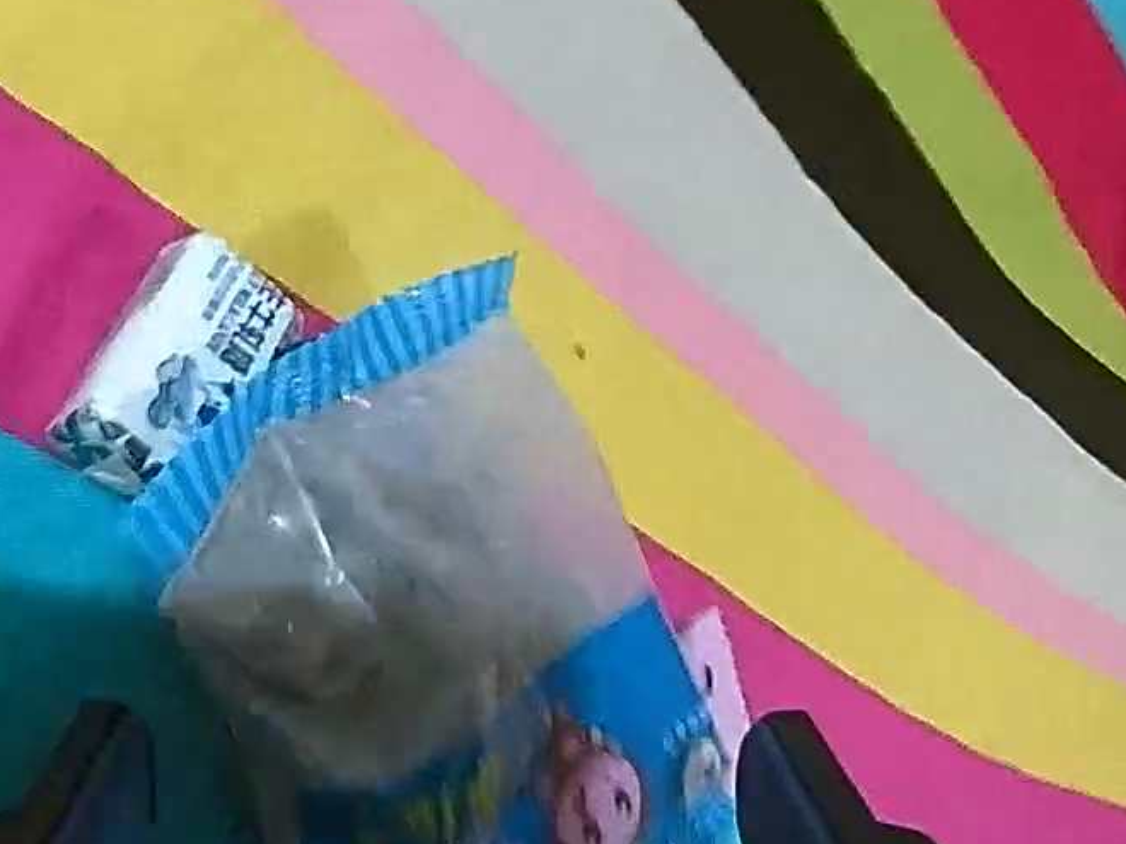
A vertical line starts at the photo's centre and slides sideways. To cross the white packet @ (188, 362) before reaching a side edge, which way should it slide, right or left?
left
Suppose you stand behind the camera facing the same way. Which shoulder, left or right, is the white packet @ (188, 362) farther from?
right
